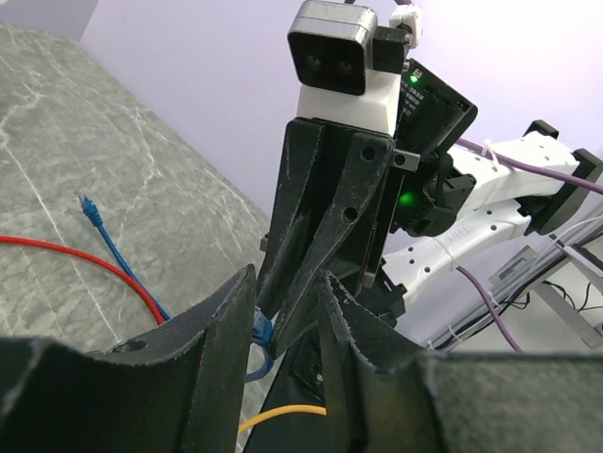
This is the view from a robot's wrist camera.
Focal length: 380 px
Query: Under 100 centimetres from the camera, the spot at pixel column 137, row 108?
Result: yes
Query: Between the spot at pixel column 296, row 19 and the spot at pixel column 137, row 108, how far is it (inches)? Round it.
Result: 26 inches
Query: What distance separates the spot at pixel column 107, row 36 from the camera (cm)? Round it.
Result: 80 centimetres
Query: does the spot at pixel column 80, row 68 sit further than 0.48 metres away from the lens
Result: yes
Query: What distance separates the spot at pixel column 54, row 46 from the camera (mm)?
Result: 703 millimetres
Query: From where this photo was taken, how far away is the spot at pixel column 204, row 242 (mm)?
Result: 566 millimetres
